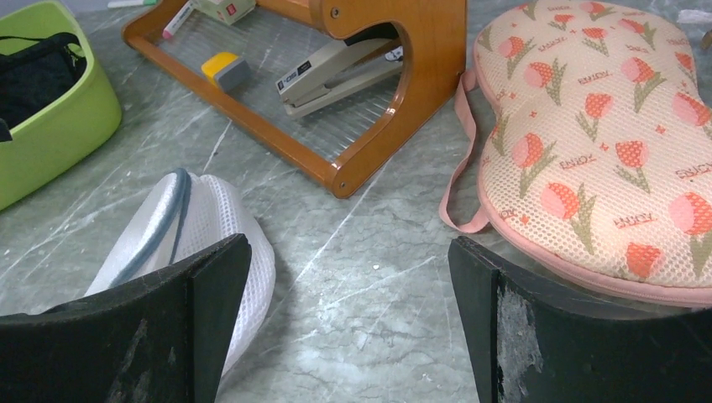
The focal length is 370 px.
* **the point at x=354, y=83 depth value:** 14.8 in
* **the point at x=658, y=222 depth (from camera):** 8.3 in
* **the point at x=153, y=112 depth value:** 18.8 in
